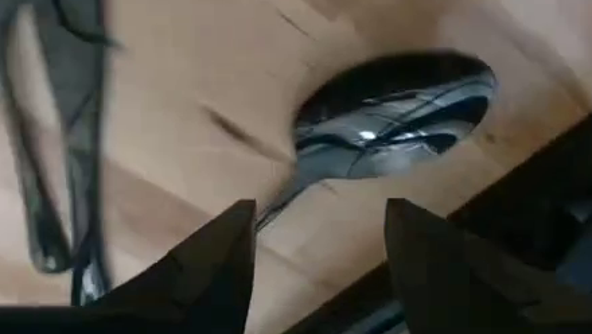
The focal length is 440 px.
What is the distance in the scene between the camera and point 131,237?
18.8 cm

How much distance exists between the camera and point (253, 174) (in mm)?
167

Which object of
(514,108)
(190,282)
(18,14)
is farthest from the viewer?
(514,108)

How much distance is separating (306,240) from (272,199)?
27 millimetres

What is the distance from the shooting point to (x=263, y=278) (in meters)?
0.205

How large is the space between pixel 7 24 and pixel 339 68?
0.105 metres

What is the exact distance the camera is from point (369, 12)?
12.9 cm

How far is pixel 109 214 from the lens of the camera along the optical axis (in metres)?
0.179

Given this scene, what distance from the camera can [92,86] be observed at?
14.2 centimetres

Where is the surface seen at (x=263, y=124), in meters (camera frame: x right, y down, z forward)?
(-0.012, -0.015, 0.153)

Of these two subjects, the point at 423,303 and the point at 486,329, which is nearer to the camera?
the point at 486,329

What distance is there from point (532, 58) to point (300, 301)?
14.5 centimetres

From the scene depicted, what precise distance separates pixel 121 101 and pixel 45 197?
0.198ft

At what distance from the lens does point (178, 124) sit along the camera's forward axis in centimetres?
15.3

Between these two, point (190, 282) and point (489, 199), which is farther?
point (489, 199)

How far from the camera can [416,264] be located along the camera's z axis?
0.292 ft

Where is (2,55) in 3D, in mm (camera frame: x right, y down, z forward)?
(-95, -36, 136)
